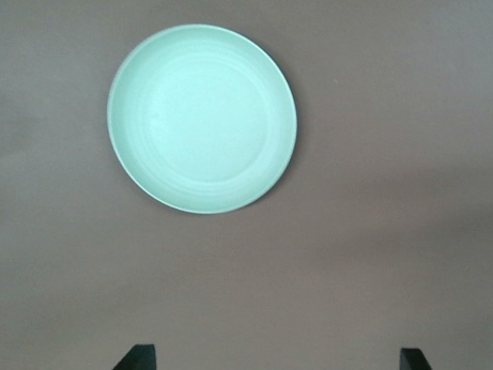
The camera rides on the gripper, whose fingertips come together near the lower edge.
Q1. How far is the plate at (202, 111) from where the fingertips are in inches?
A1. 16.5 inches.

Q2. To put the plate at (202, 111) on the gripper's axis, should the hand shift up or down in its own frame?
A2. Up.

